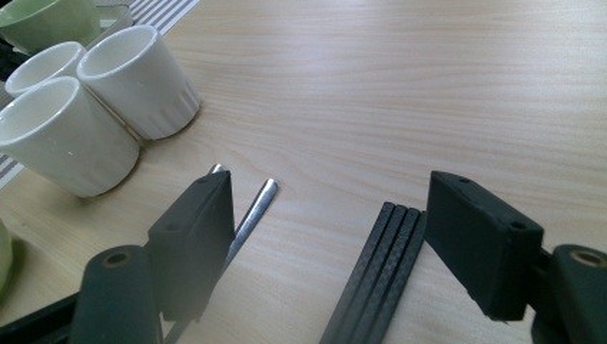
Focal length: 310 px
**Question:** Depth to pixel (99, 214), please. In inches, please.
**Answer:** 8.9 in.

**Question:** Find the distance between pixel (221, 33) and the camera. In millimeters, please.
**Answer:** 342 mm.

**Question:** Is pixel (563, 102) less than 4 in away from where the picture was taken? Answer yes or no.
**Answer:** No.

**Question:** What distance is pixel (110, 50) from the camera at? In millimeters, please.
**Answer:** 238 mm.

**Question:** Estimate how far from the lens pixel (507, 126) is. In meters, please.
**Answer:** 0.180 m.

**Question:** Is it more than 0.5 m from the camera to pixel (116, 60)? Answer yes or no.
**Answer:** No.

